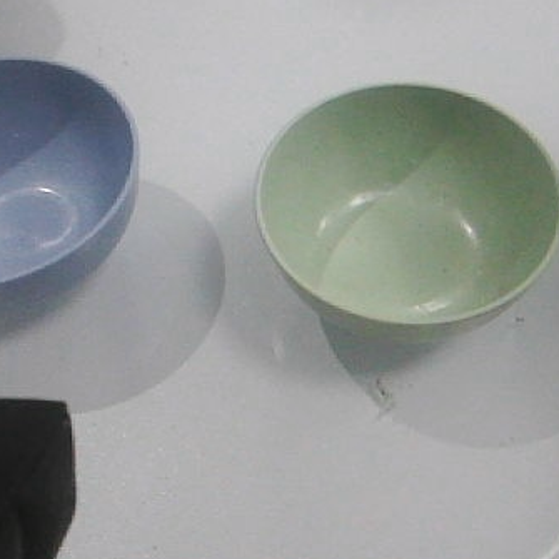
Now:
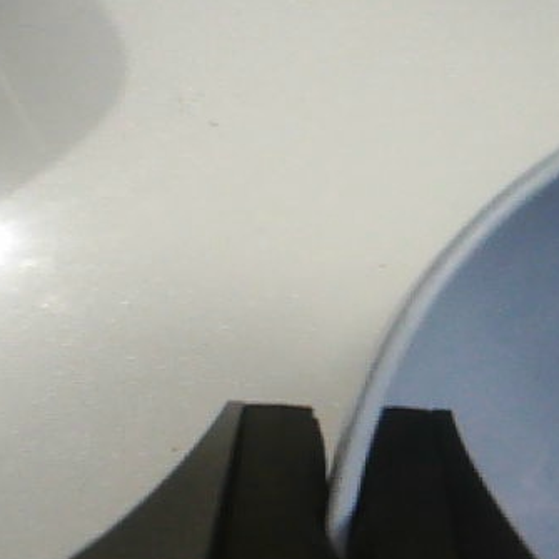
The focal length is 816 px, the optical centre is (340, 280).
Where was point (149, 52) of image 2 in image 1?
[79, 24]
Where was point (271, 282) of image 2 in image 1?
[158, 154]
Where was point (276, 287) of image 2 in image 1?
[162, 157]
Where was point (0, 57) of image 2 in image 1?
out of view
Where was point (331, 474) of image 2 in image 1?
on the gripper
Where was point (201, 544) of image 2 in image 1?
on the gripper
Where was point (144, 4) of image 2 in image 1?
out of view
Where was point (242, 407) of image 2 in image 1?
on the gripper
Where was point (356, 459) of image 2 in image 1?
on the gripper
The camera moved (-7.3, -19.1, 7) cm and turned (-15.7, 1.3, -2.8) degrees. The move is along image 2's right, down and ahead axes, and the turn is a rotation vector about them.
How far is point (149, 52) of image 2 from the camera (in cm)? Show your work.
Match in image 1: (79, 24)
Lens distortion: small
Corrected for the turn = (79, 24) rotated by (15.7, -1.3, 2.8) degrees = (40, -272)
Disparity in y = -272 − 52 = -324 px
Pixels from centre = -272 − 280 = -552 px
Depth = (focal length × move down − pixels from centre × move ahead) / disparity = (816 × (-19.1) − (-552) × 7) / (-324) = (-15585.6 − (-3864)) / (-324) = -11721.6 / (-324) = 36.2 cm
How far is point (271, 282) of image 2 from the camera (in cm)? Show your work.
Match in image 1: (158, 154)
Lens distortion: small
Corrected for the turn = (158, 154) rotated by (15.7, -1.3, 2.8) degrees = (134, -103)
Disparity in y = -103 − 282 = -385 px
Pixels from centre = -103 − 280 = -383 px
Depth = (focal length × move down − pixels from centre × move ahead) / disparity = (816 × (-19.1) − (-383) × 7) / (-385) = (-15585.6 − (-2681)) / (-385) = -12904.6 / (-385) = 33.5 cm
